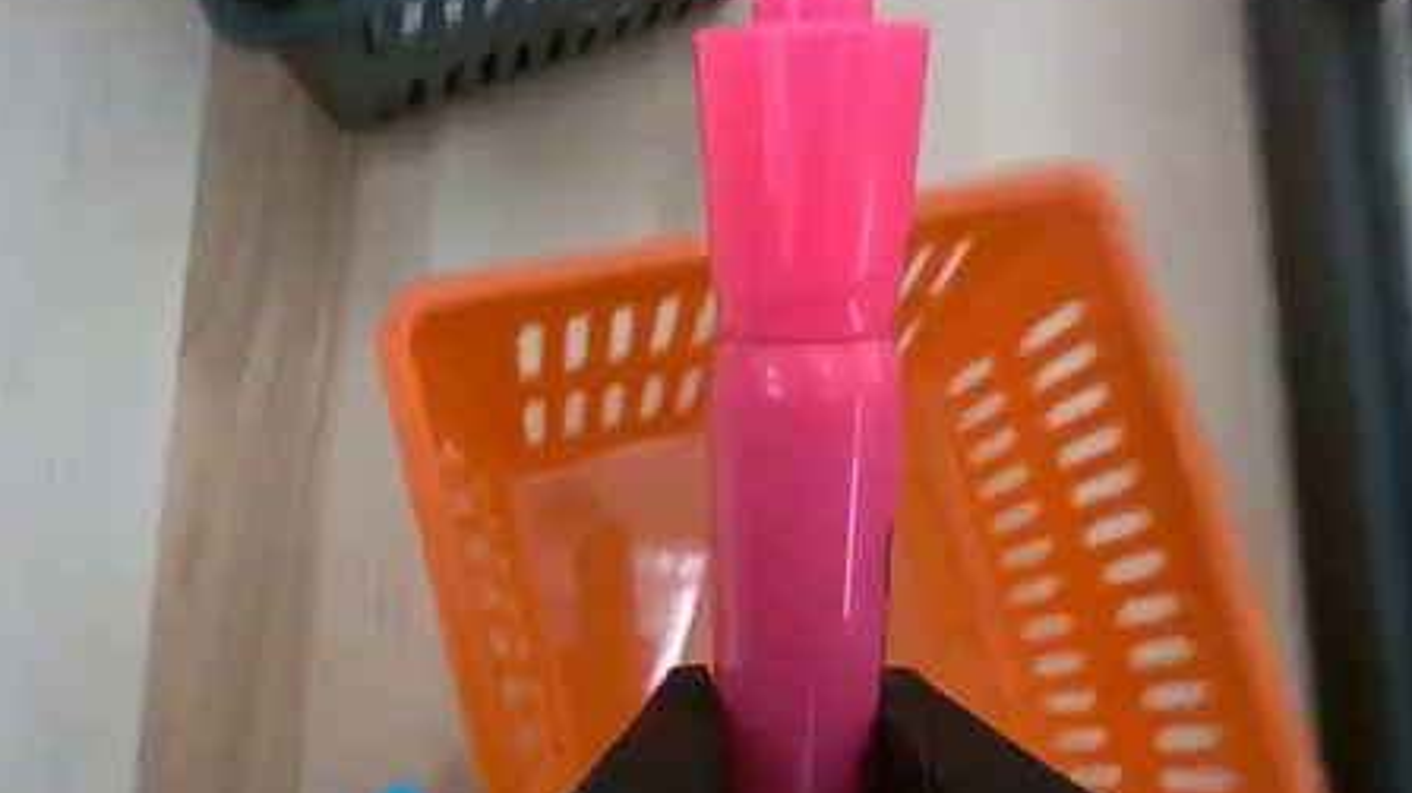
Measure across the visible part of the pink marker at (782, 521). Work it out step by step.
Physical span ≈ 1.6 cm
Endpoints: (712, 521), (892, 521)
Apparent span = 892 − 712 = 180 px
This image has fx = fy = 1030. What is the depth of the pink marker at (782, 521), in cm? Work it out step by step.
Distance from the camera = focal length × physical span ÷ apparent span = 1030 × 1.6 ÷ 180 = 9.2 cm
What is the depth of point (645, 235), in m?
0.203
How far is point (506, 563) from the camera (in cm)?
18.0
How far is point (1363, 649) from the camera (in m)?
0.203
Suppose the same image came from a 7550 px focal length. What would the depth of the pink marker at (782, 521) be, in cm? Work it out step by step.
Distance from the camera = focal length × physical span ÷ apparent span = 7550 × 1.6 ÷ 180 = 67.1 cm
